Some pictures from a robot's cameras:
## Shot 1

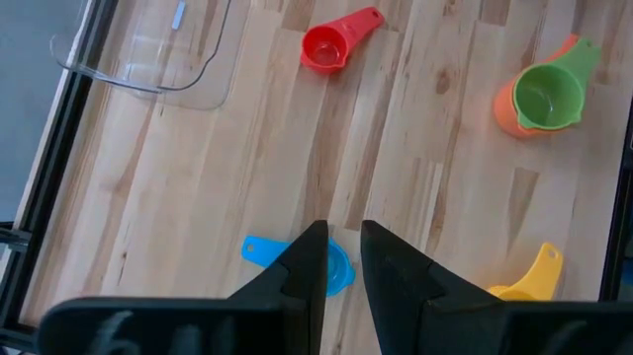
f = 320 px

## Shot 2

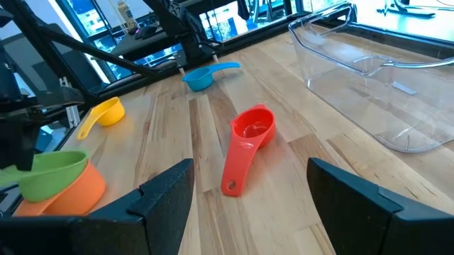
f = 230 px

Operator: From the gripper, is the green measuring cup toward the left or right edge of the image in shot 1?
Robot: right
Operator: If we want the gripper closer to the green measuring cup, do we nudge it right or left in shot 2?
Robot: left
